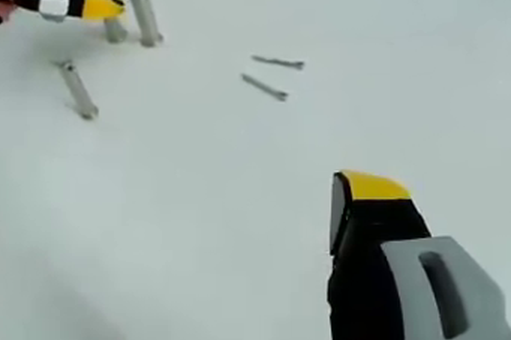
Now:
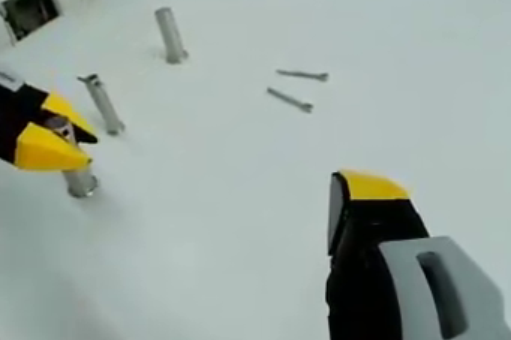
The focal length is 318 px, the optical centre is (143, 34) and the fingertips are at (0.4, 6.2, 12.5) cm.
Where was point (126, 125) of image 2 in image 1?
[100, 109]
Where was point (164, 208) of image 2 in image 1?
[139, 196]
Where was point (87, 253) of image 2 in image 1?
[66, 239]
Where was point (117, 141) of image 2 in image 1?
[91, 125]
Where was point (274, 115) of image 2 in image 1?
[249, 103]
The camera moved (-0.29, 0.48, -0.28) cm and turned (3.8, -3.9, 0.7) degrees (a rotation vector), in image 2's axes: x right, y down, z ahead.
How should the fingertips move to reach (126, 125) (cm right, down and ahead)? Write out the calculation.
Same point in image 1: (100, 109)
Lens distortion: small
Without the rotation = (100, 109) rotated by (-3.8, 3.9, -0.7) degrees = (122, 131)
Disparity in y = 131 − 125 = 6 px, too small to triangulate
Depth by eye ≈ 29.7 cm
Right of the camera ≈ -1.6 cm
Down from the camera ≈ 8.7 cm
Offset = (right, down, depth) − fingertips = (-1.6, 8.7, 29.7) − (0.4, 6.2, 12.5) = (-2.0, 2.5, 17.2) cm
Between the fingers? no
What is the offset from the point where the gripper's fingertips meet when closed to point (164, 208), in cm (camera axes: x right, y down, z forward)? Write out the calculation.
Same point in image 1: (139, 196)
Lens distortion: too large to triangulate
Depth by eye ≈ 19.9 cm
Right of the camera ≈ 1.4 cm
Down from the camera ≈ 12.3 cm
Offset = (right, down, depth) − fingertips = (1.4, 12.3, 19.9) − (0.4, 6.2, 12.5) = (1.0, 6.1, 7.4) cm
Between the fingers? no
